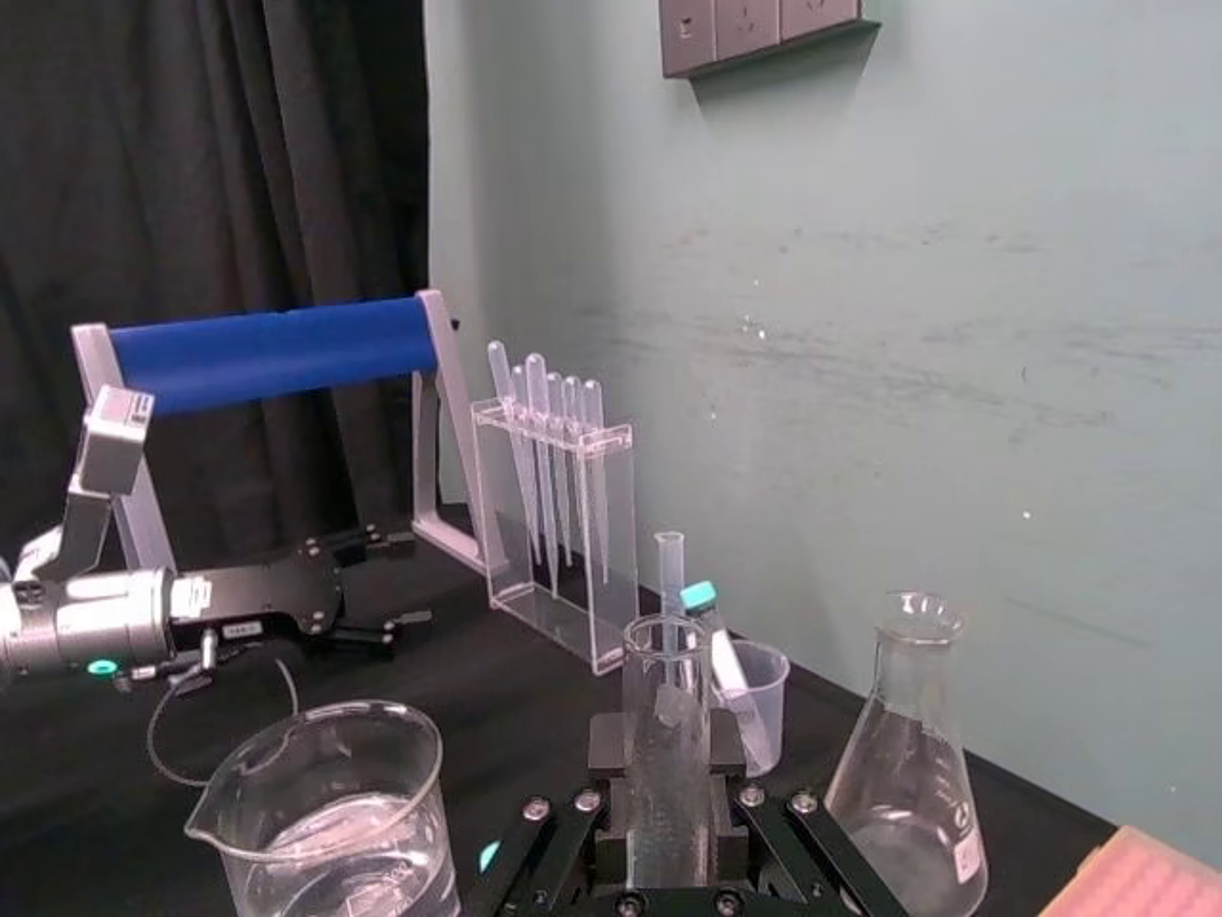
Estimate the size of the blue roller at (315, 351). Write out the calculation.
Physical size ~ 25.3 cm
Endpoints: (123, 374), (430, 338)
Size in the image = sqrt((430 - 123)**2 + (374 - 338)**2) = 309 px
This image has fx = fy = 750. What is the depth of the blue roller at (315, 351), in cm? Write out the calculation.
Distance from the camera = focal length * physical size / size in the image = 750 * 25.3 / 309 = 61.4 cm
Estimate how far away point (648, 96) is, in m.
0.933
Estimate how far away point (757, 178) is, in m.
0.831
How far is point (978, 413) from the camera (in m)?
0.691
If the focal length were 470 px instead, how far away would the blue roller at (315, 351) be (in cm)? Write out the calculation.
Distance from the camera = focal length * physical size / size in the image = 470 * 25.3 / 309 = 38.5 cm
